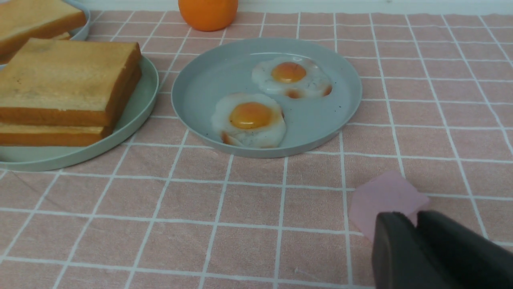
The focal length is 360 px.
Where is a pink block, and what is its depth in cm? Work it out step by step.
Pixel: (385, 195)
Edges: (363, 233), (407, 181)
Size in pixels = √((407 - 363)² + (233 - 181)²) = 68 px
True size ≈ 4.7 cm
Depth = focal length · true size / size in pixels = 360 · 4.7 / 68 = 24.9 cm
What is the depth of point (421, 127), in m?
0.34
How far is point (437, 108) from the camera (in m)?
0.35
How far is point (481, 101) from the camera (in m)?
0.36
